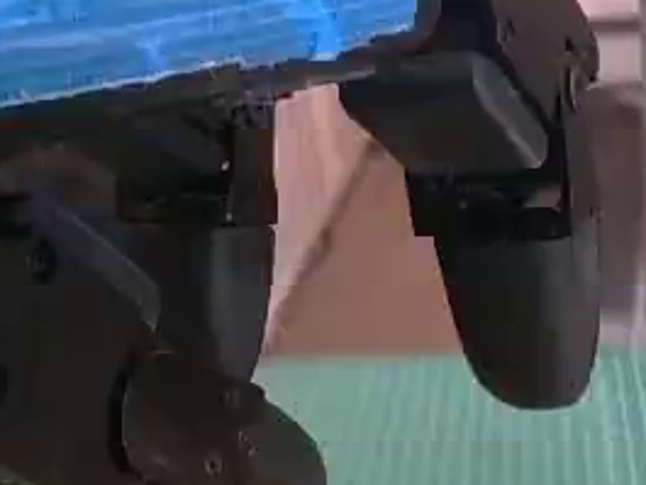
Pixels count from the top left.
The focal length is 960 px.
[request] Camera distance of the spot at pixel (617,3)?
A: 0.534 metres
B: 1.121 metres
[reply] B
[request] From the camera, how far is the spot at pixel (393,215)?
A: 3.717 metres
B: 2.327 metres
[reply] B
[request] Who's closer to the camera, the spot at pixel (398,400) or the spot at pixel (410,283)?
A: the spot at pixel (398,400)
B: the spot at pixel (410,283)
[reply] A
[request] Is the spot at pixel (337,169) at less than 1 metre from the camera?
A: No
B: Yes
[reply] A
